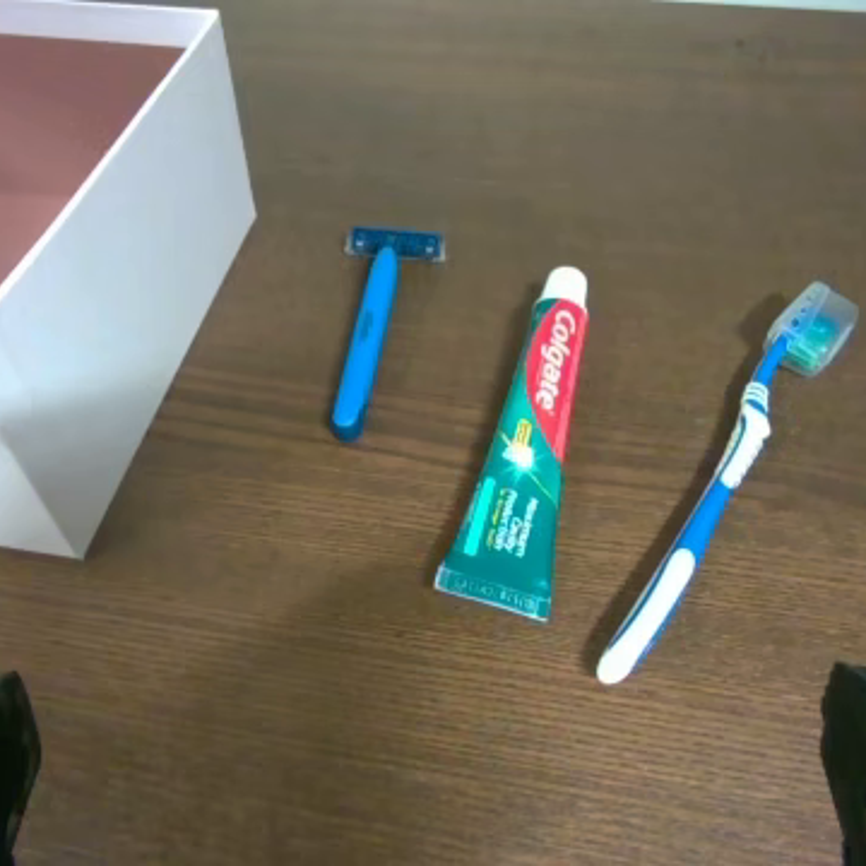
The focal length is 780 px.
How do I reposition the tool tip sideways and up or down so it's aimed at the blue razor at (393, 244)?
left by 0.9 cm; up by 0.4 cm
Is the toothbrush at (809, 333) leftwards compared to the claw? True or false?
false
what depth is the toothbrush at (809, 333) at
about 29.4 cm
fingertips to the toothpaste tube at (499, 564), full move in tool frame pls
right by 2.6 cm; down by 6.3 cm; forward by 12.6 cm
